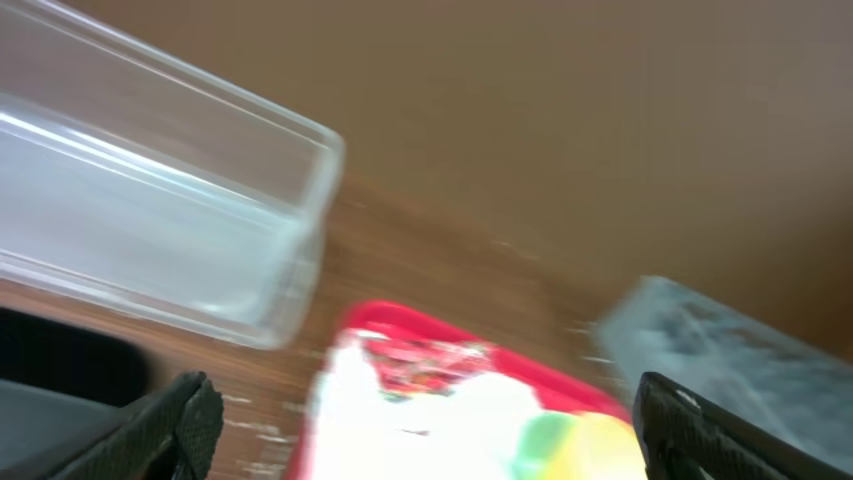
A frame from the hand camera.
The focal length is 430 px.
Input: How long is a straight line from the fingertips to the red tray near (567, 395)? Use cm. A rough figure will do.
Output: 37 cm.
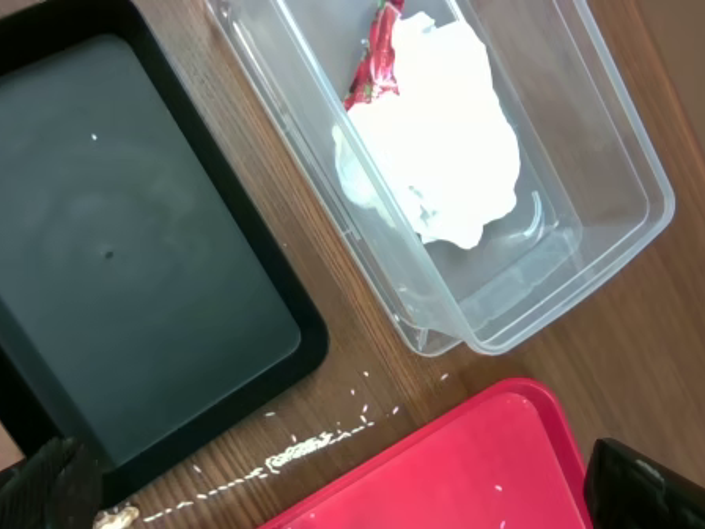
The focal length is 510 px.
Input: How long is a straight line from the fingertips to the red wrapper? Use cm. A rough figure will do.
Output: 32 cm.
